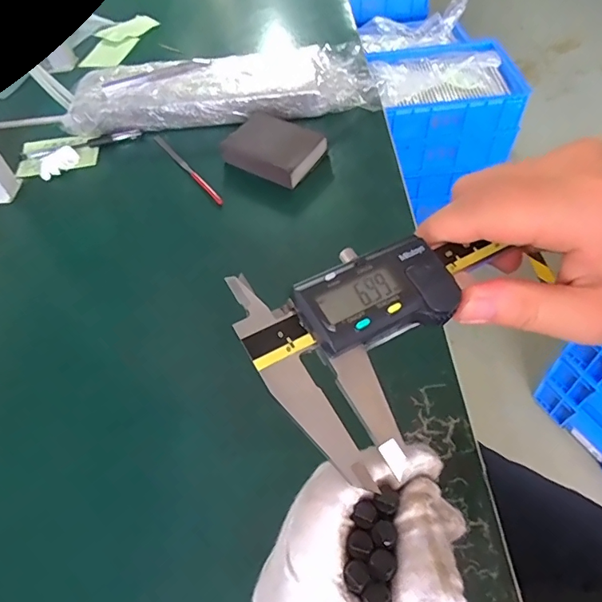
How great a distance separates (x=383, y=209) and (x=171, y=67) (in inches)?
13.03

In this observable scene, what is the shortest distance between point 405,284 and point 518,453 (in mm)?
1078

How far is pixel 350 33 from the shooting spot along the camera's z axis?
658 millimetres

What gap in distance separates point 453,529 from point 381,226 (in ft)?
1.13

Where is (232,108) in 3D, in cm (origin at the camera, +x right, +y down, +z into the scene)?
(-7.9, -22.3, 55.3)

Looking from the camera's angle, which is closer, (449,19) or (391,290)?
(391,290)

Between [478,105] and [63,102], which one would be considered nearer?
[63,102]

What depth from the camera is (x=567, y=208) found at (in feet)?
0.55

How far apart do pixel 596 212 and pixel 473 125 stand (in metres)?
1.13

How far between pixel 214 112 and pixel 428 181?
0.88m

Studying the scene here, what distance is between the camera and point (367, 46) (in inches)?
56.87

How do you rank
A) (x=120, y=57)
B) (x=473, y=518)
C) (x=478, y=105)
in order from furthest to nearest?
(x=478, y=105), (x=120, y=57), (x=473, y=518)

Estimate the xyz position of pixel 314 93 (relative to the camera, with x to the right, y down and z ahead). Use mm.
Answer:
(15, -237, 543)

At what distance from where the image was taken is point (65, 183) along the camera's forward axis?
1.792 ft

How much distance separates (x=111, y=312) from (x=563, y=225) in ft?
1.63

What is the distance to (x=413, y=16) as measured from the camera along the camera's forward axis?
4.955 ft

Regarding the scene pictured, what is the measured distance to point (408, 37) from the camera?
55.63 inches

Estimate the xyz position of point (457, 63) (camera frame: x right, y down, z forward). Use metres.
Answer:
(0.394, -0.599, 1.203)

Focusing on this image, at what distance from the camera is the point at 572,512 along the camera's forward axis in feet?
1.55

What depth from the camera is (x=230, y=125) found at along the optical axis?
0.57 metres

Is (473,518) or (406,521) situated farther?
(473,518)

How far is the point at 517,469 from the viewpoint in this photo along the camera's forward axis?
21.11 inches

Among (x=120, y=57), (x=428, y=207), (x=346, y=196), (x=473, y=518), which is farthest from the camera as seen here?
(x=428, y=207)
